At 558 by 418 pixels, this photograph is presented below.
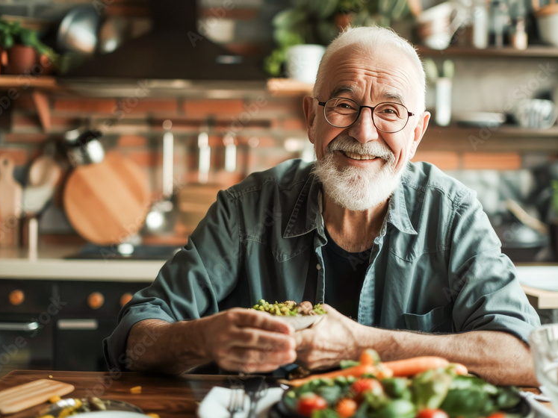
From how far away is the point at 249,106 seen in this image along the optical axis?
2885 mm

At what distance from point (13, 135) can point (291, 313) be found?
2.42m

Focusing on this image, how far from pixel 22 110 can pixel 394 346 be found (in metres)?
2.51

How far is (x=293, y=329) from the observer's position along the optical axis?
949mm

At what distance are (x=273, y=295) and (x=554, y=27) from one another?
6.83 feet

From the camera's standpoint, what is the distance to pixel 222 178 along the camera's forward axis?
2909mm

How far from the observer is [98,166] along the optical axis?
2869 millimetres

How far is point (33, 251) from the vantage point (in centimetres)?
263

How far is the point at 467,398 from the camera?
2.26 feet

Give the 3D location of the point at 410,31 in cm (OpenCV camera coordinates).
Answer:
(65, -88, 272)

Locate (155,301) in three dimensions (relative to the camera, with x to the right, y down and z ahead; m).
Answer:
(-0.28, 0.21, 1.27)

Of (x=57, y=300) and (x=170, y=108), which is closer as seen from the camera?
(x=57, y=300)

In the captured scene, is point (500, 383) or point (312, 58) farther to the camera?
point (312, 58)

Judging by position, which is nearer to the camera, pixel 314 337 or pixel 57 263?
pixel 314 337

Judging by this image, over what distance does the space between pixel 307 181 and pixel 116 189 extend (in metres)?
1.60

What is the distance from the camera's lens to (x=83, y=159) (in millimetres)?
2851

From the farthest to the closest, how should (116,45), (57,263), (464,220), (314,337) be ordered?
1. (116,45)
2. (57,263)
3. (464,220)
4. (314,337)

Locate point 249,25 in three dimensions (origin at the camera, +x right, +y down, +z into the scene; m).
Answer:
(-0.15, -0.95, 2.87)

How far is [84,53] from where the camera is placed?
8.99 feet

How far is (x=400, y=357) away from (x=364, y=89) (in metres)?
0.64

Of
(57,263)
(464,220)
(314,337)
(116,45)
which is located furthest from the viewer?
(116,45)

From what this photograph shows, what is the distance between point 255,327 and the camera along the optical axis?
3.08 feet

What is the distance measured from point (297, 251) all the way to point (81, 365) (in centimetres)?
131
